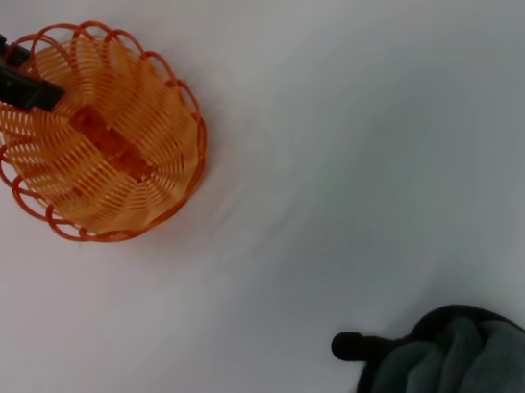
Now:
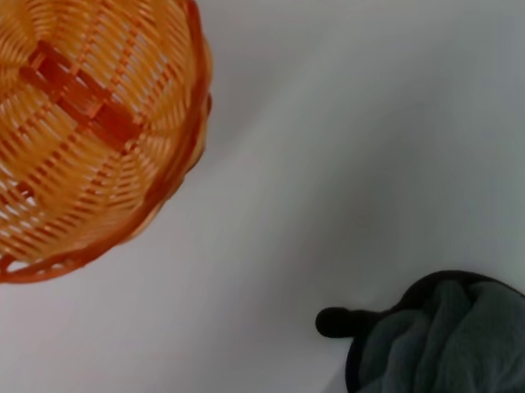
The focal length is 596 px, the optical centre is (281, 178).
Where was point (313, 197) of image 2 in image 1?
[345, 246]
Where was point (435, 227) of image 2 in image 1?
[456, 283]
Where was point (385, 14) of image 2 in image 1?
[423, 81]
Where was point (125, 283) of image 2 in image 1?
[162, 314]
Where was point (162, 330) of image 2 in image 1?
[193, 360]
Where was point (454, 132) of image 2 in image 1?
[480, 196]
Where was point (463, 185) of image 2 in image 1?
[486, 247]
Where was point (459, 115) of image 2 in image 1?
[486, 181]
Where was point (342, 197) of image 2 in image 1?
[372, 248]
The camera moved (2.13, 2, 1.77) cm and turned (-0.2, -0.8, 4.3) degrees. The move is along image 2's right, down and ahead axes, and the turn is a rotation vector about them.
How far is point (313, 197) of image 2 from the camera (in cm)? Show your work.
Same point in image 1: (345, 246)
Lens distortion: small
Corrected for the turn = (345, 246) rotated by (0.2, 0.8, -4.3) degrees = (358, 239)
Shift in x = 358 - 313 = 45 px
Pixels from centre = 358 - 281 = 77 px
Depth = (focal length * move right - pixels from centre * move ahead) / shift = (596 * 2.13 - 77 * 1.77) / 45 = (1269.48 - 136.29) / 45 = 1133.19 / 45 = 25.2 cm
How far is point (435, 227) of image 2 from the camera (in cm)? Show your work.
Same point in image 1: (456, 283)
Lens distortion: small
Corrected for the turn = (456, 283) rotated by (0.2, 0.8, -4.3) degrees = (472, 268)
Shift in y = 268 - 227 = 41 px
Pixels from centre = 268 - 178 = 90 px
Depth = (focal length * move down - pixels from centre * move ahead) / shift = (596 * 2 - 90 * 1.77) / 41 = (1192 - 159.3) / 41 = 1032.7 / 41 = 25.2 cm
